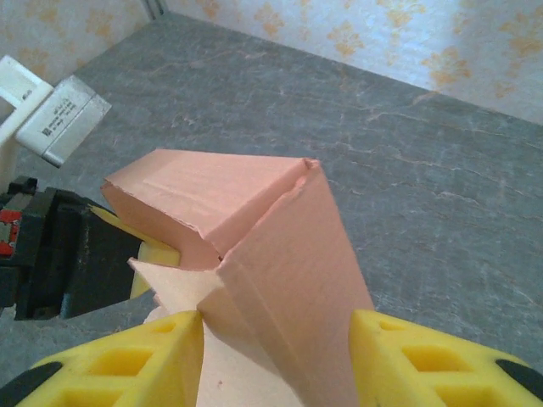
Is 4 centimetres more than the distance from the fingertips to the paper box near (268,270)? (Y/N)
Y
